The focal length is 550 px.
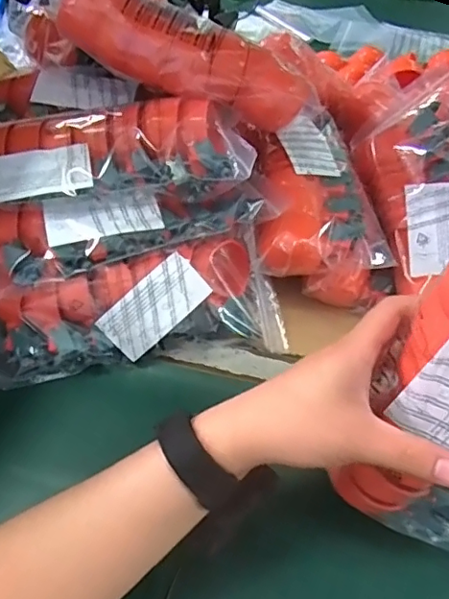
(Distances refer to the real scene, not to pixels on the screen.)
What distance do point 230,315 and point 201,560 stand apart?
0.731ft

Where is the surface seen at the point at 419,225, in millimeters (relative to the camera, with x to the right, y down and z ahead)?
(189, -72, 538)

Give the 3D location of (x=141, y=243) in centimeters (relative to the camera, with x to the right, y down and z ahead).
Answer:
(-7.3, -4.9, 48.5)

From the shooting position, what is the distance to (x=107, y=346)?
1.643 ft

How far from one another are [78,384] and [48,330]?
5.6 cm

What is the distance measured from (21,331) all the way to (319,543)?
0.310 metres

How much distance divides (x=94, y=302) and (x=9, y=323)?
0.276 ft

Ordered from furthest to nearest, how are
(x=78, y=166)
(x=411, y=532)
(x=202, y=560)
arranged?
(x=78, y=166), (x=411, y=532), (x=202, y=560)

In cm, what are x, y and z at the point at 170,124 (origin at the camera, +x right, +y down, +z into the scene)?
(-4.7, -15.2, 47.9)

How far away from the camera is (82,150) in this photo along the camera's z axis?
1.560 ft

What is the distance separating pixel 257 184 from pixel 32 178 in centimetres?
21.5

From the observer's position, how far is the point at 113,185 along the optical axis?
1.564ft

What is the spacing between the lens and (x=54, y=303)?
49.3cm

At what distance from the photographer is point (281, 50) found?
0.588 m

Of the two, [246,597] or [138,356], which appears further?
[138,356]

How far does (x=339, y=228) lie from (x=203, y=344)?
0.169 meters

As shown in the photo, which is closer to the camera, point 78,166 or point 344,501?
point 344,501

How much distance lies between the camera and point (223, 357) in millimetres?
526

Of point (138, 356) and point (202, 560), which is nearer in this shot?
point (202, 560)

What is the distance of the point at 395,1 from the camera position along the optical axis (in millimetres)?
1271

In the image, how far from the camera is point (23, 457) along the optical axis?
1.554 ft

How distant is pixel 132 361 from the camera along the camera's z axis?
503 mm

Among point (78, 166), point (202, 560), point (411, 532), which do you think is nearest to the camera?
point (202, 560)
